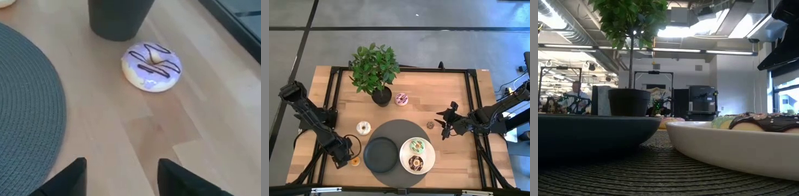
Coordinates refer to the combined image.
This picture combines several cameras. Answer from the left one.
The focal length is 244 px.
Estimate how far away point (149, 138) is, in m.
0.292
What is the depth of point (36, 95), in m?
0.301
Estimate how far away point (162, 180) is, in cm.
9.8
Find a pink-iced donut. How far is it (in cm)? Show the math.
Pixel: (151, 65)
Opposite edges: (124, 54), (177, 80)
Size in the image = √((177 - 124)² + (80 - 54)²) = 59 px
True size ≈ 8.1 cm
Distance = focal length × true size / size in the image = 244 × 8.1 / 59 = 33.5 cm
